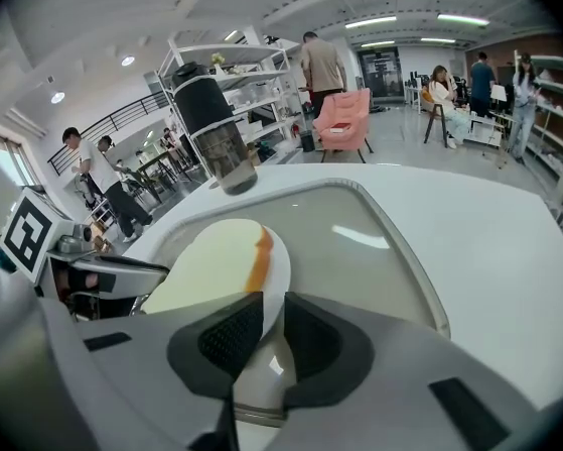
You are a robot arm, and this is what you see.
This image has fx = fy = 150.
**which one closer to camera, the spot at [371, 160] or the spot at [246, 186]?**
The spot at [246, 186].

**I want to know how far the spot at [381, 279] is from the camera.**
110 millimetres.

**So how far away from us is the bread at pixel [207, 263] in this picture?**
129 millimetres.

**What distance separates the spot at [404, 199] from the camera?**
164 millimetres.

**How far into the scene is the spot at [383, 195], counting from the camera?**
180 millimetres.

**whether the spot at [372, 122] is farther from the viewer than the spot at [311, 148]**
Yes.

